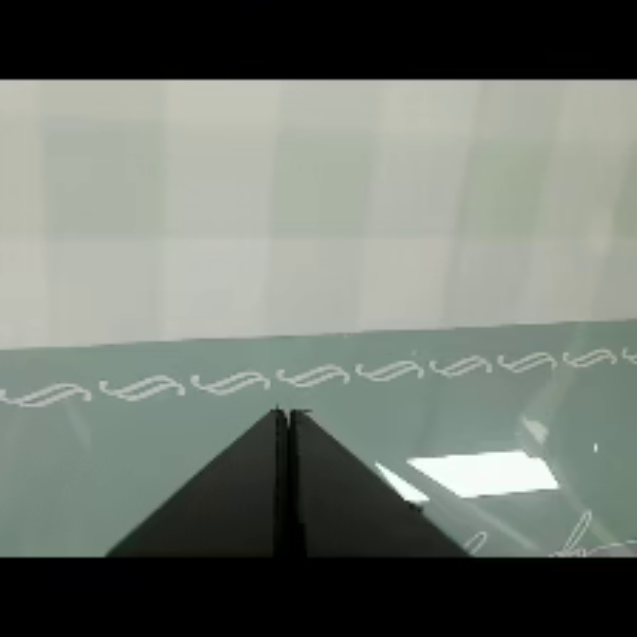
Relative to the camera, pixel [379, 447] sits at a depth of 12.3 inches.
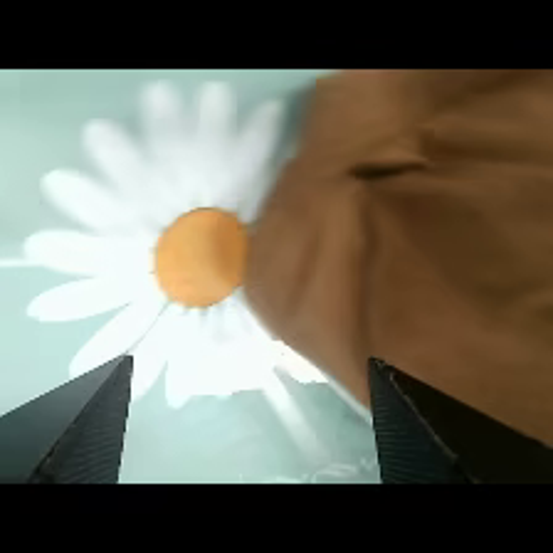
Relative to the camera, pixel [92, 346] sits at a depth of 8.3 inches.
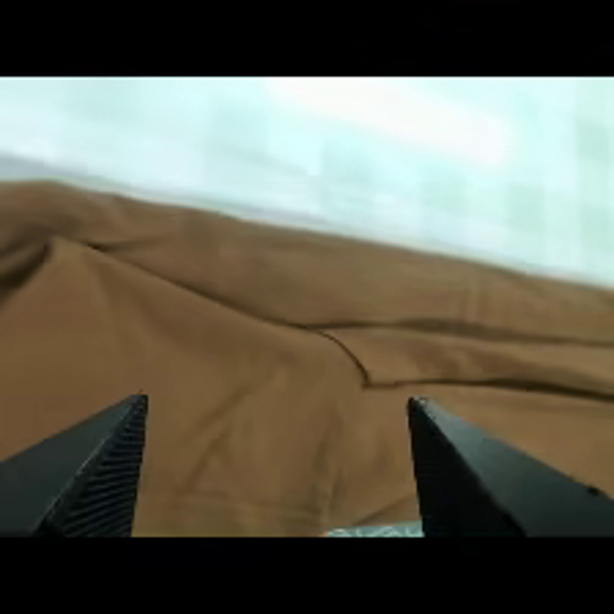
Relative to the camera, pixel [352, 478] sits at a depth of 14.8 inches.
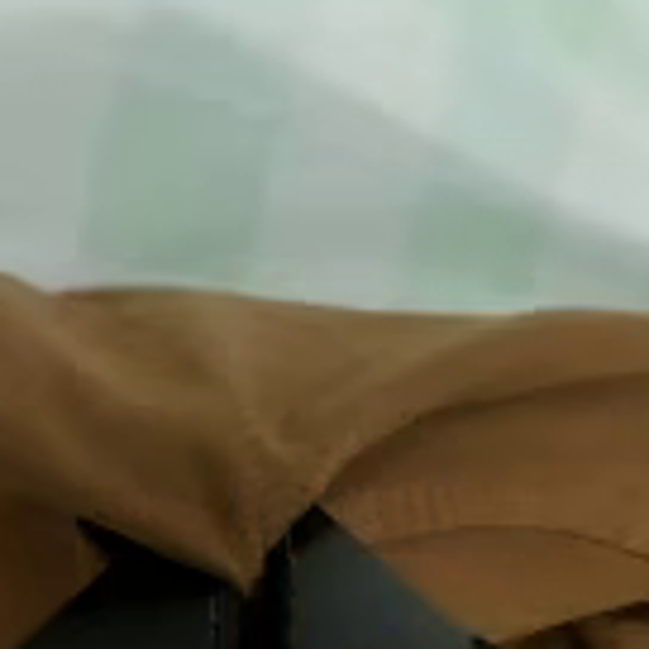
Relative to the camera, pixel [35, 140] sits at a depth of 9.1 inches.
